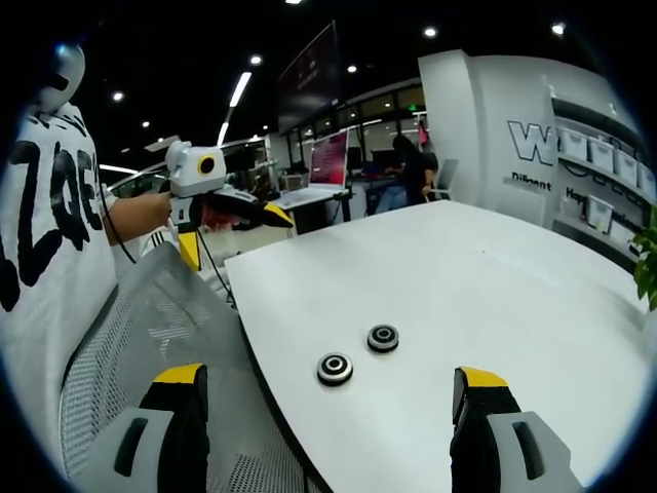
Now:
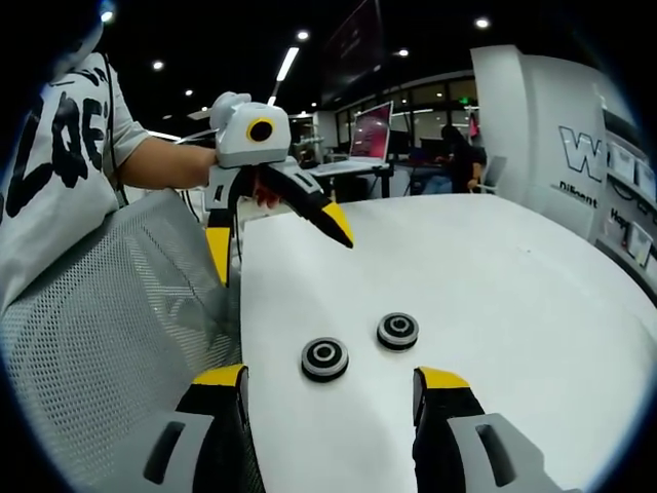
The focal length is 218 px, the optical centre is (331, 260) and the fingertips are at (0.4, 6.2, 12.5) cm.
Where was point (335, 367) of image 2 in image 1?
[344, 373]
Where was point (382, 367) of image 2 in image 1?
[378, 367]
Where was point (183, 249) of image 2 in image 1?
[187, 297]
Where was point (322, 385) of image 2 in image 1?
[337, 389]
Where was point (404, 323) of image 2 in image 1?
[387, 331]
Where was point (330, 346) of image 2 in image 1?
[337, 359]
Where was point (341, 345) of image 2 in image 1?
[345, 357]
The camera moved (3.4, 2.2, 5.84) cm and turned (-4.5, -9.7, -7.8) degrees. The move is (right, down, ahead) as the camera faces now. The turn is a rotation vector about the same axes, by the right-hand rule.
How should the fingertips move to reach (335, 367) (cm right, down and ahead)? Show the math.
In image 1: (344, 373)
Lens distortion: small
With the camera's turn undone = (344, 373) rotated by (4.5, 9.7, 7.8) degrees = (366, 357)
Disparity in x = 366 - 335 = 31 px
Pixels from centre = 366 - 331 = 35 px
Depth = (focal length * move right - pixels from centre * move ahead) / disparity = (218 * 3.4 - 35 * 5.84) / 31 = (741.2 - 204.4) / 31 = 536.8 / 31 = 17.3 cm
Right of the camera ~ 0.4 cm
Down from the camera ~ 9.3 cm
Offset = (right, down, depth) - fingertips = (0.4, 9.3, 17.3) - (0.4, 6.2, 12.5) = (0.0, 3.1, 4.8) cm
Between the fingers? no
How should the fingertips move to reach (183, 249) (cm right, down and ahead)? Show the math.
In image 1: (187, 297)
Lens distortion: significant, but it mostly cancels in the depth
With the camera's turn undone = (187, 297) rotated by (4.5, 9.7, 7.8) degrees = (234, 262)
Disparity in x = 234 - 183 = 51 px
Pixels from centre = 234 - 331 = -97 px
Depth = (focal length * move right - pixels from centre * move ahead) / disparity = (218 * 3.4 - (-97) * 5.84) / 51 = (741.2 - (-566.48)) / 51 = 1307.68 / 51 = 25.6 cm
Right of the camera ~ -20.8 cm
Down from the camera ~ -1.6 cm
Offset = (right, down, depth) - fingertips = (-20.8, -1.6, 25.6) - (0.4, 6.2, 12.5) = (-21.2, -7.8, 13.1) cm
Between the fingers? no
